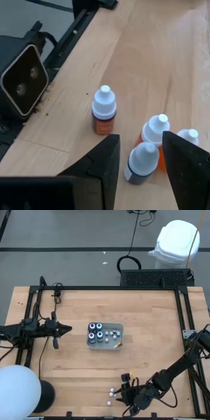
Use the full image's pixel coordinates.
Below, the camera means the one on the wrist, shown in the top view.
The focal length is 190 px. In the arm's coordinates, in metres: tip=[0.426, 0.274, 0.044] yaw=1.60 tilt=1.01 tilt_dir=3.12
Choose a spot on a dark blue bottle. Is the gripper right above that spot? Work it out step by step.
Dark blue bottle: at (141, 164)
Where the gripper would land: (141, 139)
Gap right in the image ≈ 0.002 m
Gap up in the image ≈ -0.012 m
Image right, in the arm's axes = (cos(yaw), sin(yaw)) = (cos(1.60), sin(1.60)) = (-0.029, 1.000)
Image up, in the arm's axes = (-sin(yaw), cos(yaw)) = (-1.000, -0.029)
Move = gap right * image right + gap up * image up = 0.002 * (-0.029, 1.000) + (-0.012) * (-1.000, -0.029) = (0.012, 0.002) m
New position = tip + move = (0.426, 0.274) + (0.012, 0.002) = (0.438, 0.276) m
Length of the move = sqrt(0.012^2 + 0.002^2) = 0.012 m
Lined up (within 0.02 m)? 0.012 < 0.02, so yes
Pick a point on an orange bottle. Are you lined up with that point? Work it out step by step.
Orange bottle: at (156, 133)
Where the gripper would land: (141, 139)
Gap right in the image ≈ 0.011 m
Gap up in the image ≈ 0.007 m
Image right, in the arm's axes = (cos(yaw), sin(yaw)) = (cos(1.60), sin(1.60)) = (-0.029, 1.000)
Image up, in the arm's axes = (-sin(yaw), cos(yaw)) = (-1.000, -0.029)
Move = gap right * image right + gap up * image up = 0.011 * (-0.029, 1.000) + 0.007 * (-1.000, -0.029) = (-0.007, 0.011) m
New position = tip + move = (0.426, 0.274) + (-0.007, 0.011) = (0.419, 0.285) m
Length of the move = sqrt((-0.007)^2 + 0.011^2) = 0.013 m
Lined up (within 0.02 m)? 0.013 < 0.02, so yes
